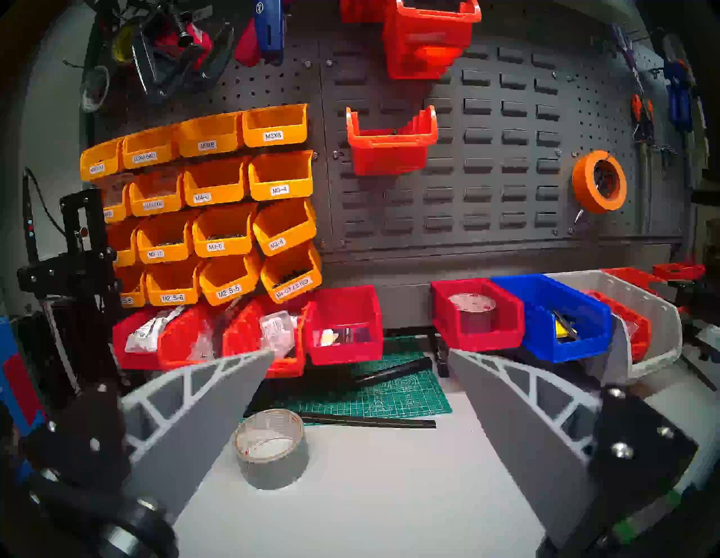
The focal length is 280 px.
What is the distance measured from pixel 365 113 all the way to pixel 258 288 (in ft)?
1.17

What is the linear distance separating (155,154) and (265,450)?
454 millimetres

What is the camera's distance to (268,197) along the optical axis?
15.32 inches

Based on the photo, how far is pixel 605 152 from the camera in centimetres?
42.7

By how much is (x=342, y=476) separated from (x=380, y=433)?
0.08 m

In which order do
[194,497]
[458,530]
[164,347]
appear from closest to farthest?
[458,530]
[194,497]
[164,347]

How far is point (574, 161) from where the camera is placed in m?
0.47

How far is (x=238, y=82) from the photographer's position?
0.41m

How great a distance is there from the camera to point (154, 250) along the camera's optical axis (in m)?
0.40

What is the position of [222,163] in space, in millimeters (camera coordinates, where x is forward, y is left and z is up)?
(420, 222, 190)

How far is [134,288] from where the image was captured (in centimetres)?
45.1

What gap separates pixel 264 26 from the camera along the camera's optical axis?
0.923 feet

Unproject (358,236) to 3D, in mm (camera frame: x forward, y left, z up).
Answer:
(492, 0, 78)

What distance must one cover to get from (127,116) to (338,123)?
1.319ft

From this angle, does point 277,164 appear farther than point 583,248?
No

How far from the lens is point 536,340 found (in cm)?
37.1

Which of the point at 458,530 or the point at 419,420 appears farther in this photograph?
the point at 419,420

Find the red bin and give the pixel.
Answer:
(342, 343)
